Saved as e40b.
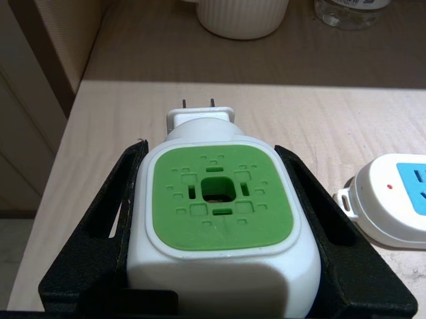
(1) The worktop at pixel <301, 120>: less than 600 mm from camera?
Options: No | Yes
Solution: Yes
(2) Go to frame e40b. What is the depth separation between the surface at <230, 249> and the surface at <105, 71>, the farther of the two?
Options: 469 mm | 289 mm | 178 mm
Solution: 178 mm
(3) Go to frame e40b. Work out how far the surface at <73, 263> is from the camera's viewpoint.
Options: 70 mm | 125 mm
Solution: 70 mm
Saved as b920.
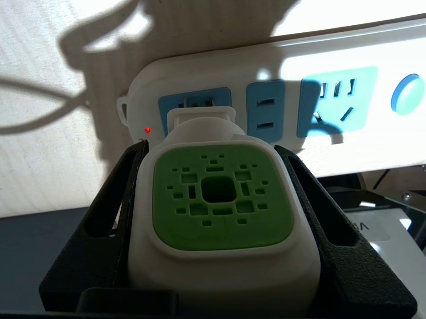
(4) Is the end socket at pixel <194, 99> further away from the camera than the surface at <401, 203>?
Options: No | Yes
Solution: No
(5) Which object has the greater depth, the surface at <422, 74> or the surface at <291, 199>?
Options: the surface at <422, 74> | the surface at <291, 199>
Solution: the surface at <422, 74>
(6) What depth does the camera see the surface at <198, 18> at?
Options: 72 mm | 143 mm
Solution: 143 mm
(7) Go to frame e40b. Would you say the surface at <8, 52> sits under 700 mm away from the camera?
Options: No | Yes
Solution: Yes
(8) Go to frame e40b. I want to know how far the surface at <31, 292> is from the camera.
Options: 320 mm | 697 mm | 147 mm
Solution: 147 mm
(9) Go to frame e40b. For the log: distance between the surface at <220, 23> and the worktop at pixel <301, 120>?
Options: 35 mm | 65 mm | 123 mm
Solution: 123 mm
